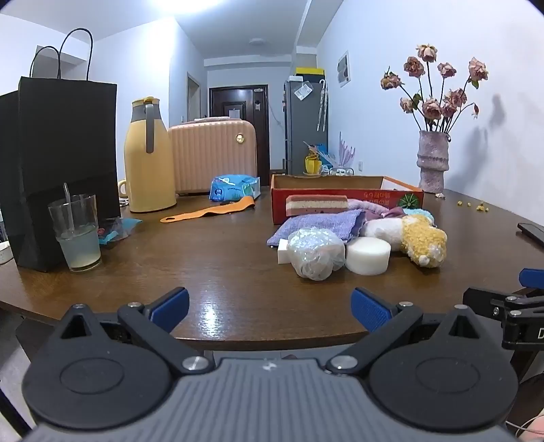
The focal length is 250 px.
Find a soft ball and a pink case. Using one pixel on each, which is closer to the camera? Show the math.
Soft ball: pixel (314, 253), depth ≈ 27.4 cm
Pink case: pixel (213, 153), depth ≈ 75.8 cm
Compare the depths: 27.4 < 75.8
Closer to the camera: soft ball
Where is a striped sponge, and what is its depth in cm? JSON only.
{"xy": [316, 203], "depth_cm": 40.2}
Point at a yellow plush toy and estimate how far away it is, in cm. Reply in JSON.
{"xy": [424, 243], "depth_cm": 28.3}
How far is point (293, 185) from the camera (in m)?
0.681
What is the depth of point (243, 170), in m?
0.781
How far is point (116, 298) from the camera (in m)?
0.246
